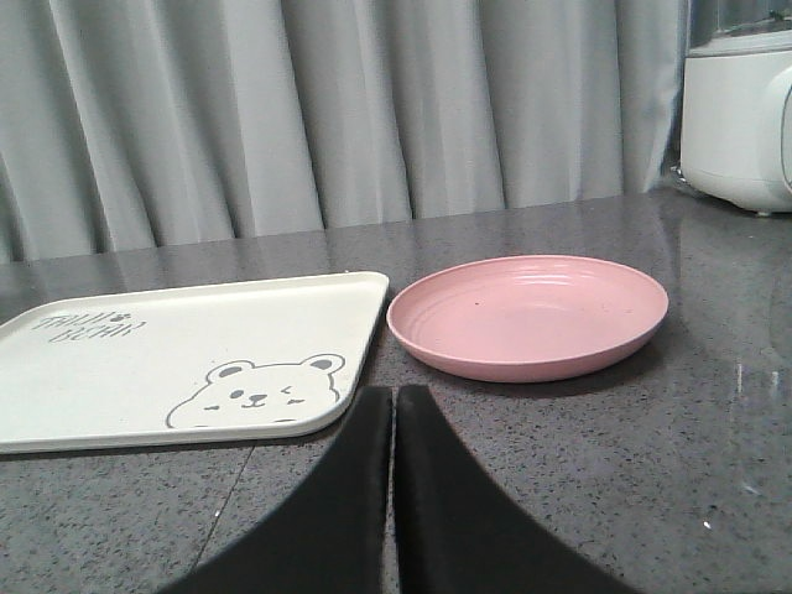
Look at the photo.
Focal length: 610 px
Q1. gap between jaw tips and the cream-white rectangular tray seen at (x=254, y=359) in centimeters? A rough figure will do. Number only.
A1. 37

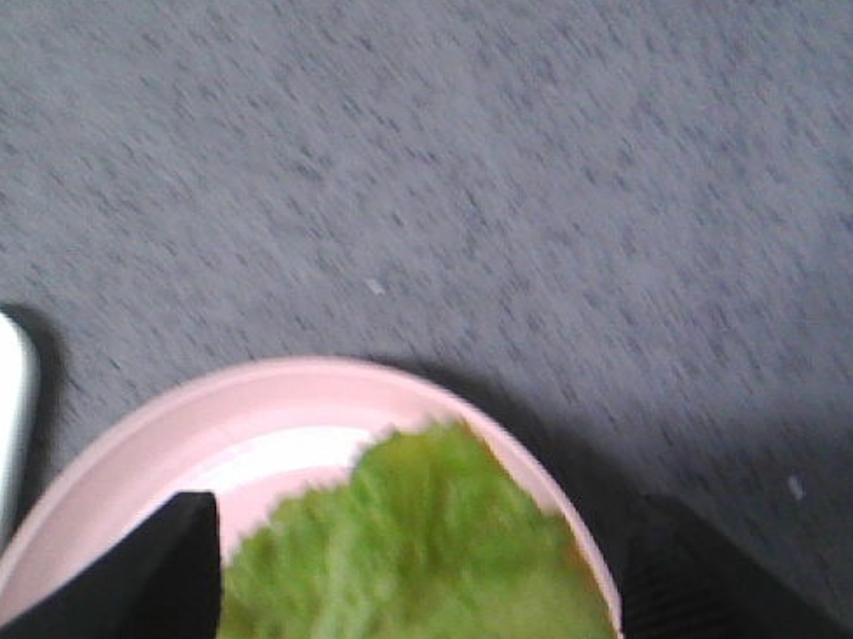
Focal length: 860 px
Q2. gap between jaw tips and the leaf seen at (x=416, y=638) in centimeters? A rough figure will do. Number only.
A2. 12

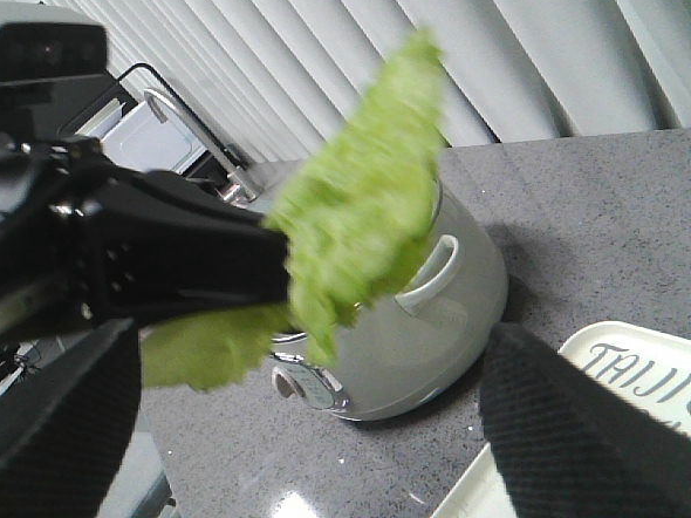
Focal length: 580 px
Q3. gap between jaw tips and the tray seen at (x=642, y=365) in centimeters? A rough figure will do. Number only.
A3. 39

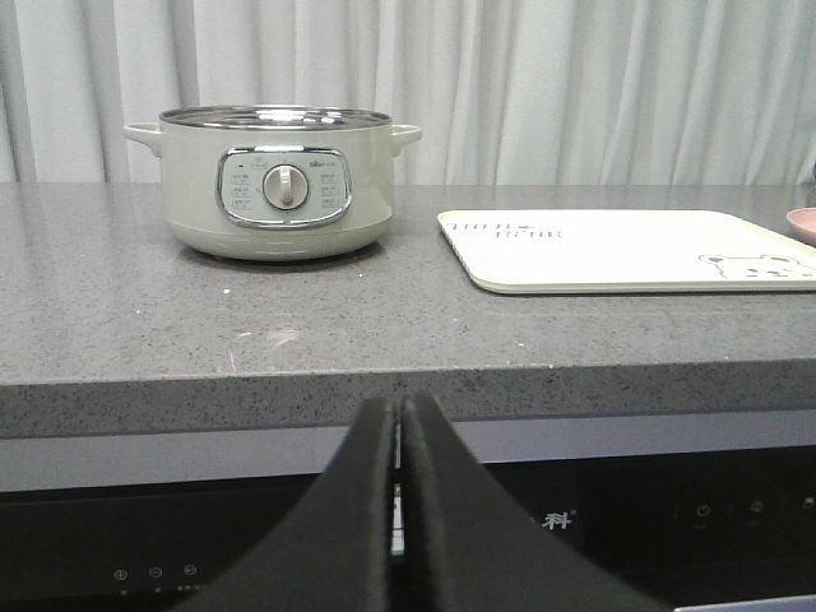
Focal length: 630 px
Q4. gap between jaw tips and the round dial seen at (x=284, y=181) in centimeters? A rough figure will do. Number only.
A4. 43

